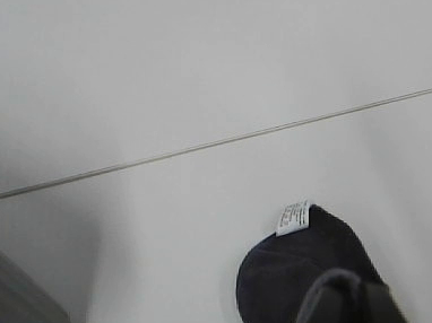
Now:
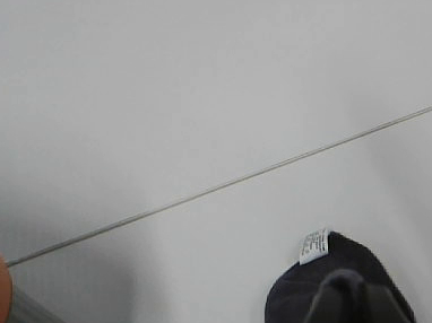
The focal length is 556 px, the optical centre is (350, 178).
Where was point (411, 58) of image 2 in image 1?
[412, 37]
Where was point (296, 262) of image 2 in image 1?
[273, 233]
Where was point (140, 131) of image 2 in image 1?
[122, 81]
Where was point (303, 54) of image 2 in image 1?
[301, 21]
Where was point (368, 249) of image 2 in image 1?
[348, 226]
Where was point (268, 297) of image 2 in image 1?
[241, 266]
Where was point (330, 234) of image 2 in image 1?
[312, 207]
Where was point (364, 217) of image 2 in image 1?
[347, 195]
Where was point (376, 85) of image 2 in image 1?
[373, 61]
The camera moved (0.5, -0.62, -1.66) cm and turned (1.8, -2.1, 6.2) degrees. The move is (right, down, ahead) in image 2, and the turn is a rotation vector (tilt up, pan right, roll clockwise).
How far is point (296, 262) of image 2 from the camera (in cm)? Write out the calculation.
In image 1: (273, 233)
Lens distortion: small
With the camera's turn undone = (273, 233) rotated by (-1.8, 2.1, -6.2) degrees = (301, 257)
Disparity in x = 301 - 296 = 5 px, too small to triangulate
Estimated depth ≈ 46.8 cm
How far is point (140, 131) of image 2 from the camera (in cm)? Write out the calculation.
In image 1: (122, 81)
Lens distortion: small
With the camera's turn undone = (122, 81) rotated by (-1.8, 2.1, -6.2) degrees = (138, 124)
Disparity in y = 124 - 131 = -7 px, too small to triangulate
Estimated depth ≈ 56.7 cm
